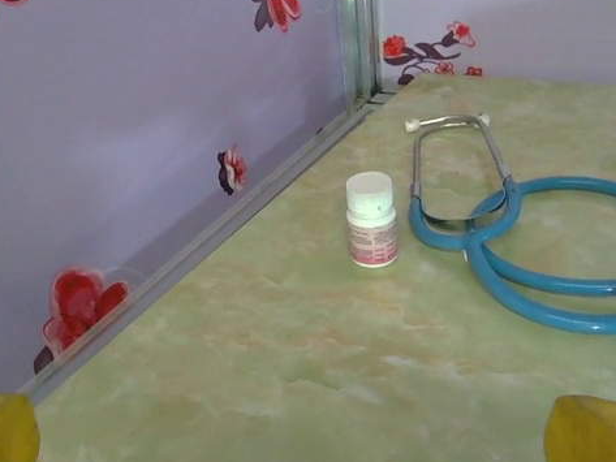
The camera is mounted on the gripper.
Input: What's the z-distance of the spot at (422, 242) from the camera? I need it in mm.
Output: about 318 millimetres
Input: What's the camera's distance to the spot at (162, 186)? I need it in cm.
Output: about 39.0 centimetres
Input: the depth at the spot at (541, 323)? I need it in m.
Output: about 0.254 metres
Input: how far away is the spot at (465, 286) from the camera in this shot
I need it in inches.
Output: about 11.1 inches
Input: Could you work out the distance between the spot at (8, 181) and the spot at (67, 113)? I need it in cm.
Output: about 5.5 centimetres
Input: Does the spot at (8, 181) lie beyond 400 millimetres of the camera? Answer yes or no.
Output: no
